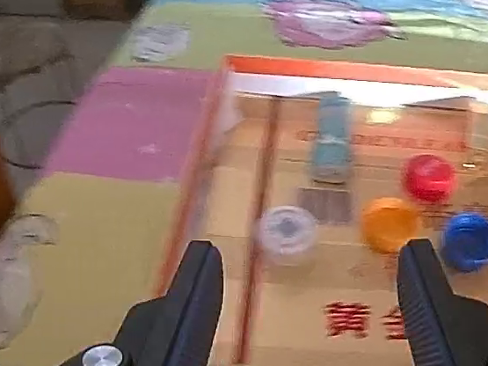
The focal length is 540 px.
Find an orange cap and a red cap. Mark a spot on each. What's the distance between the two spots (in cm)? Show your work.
Orange cap: at (389, 223), depth ≈ 27.7 cm
Red cap: at (429, 178), depth ≈ 30.2 cm
Difference in the image plane ≈ 3.3 cm
Depth difference = 30.2 - 27.7 = 2.5 cm
Distance = √(difference in the image plane² + depth difference²) = √(3.3² + 2.5²) = 4.1 cm
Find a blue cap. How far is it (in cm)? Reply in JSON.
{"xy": [470, 239], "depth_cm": 26.6}
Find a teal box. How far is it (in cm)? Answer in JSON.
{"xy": [331, 149], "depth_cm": 31.7}
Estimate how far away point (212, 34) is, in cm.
46.2
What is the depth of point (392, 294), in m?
0.25
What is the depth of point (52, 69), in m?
1.53
